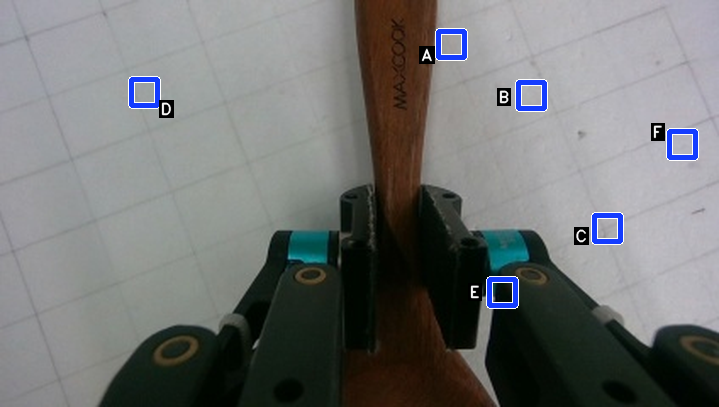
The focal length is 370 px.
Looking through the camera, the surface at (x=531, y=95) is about 11.5cm away.
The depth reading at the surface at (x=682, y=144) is 11.7cm.
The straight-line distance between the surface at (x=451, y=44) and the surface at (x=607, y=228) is 7.5cm.
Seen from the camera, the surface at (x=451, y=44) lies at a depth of 11.5cm.
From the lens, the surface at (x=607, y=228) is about 11.4cm away.
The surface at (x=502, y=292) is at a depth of 6.5cm.
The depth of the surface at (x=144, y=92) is 11.1cm.
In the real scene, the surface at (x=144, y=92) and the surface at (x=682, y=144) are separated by 16.9cm, point to point.
